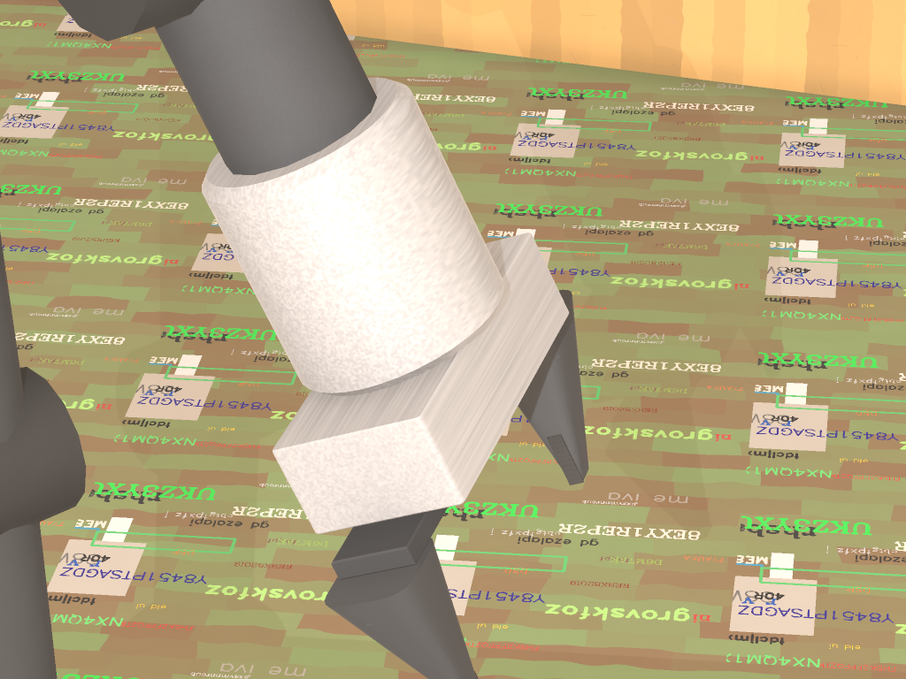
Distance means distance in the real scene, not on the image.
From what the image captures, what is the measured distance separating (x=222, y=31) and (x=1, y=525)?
39.2cm

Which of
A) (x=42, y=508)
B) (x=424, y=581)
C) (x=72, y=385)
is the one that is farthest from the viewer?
(x=72, y=385)

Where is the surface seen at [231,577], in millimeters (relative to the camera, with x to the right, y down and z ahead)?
(-193, 208, 2656)

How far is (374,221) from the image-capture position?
792 mm

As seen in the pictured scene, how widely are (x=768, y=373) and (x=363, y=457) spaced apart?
2.164 metres

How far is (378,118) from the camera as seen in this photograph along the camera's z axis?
31.26 inches

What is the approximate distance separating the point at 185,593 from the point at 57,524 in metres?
0.169

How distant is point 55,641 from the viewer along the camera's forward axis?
2.579m

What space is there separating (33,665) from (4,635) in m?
0.021

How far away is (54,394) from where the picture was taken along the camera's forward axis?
1.135 metres

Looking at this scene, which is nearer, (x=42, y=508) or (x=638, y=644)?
(x=42, y=508)

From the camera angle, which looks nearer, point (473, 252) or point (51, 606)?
point (473, 252)

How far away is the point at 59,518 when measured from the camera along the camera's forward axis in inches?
108.16

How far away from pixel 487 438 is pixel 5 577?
376 millimetres

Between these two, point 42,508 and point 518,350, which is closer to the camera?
point 518,350

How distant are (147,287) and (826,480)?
2.514 feet

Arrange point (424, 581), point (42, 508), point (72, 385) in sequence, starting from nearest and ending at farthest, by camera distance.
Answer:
point (424, 581) → point (42, 508) → point (72, 385)

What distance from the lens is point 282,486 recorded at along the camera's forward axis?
2.784 m

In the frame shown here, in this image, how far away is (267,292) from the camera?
809 mm

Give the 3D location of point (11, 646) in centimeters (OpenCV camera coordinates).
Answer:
(-16.8, 11.7, 115.6)

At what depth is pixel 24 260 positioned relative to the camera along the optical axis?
3.185 metres

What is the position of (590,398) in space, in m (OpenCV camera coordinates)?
(0.131, 0.056, 2.907)

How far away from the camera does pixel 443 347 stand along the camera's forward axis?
807 mm
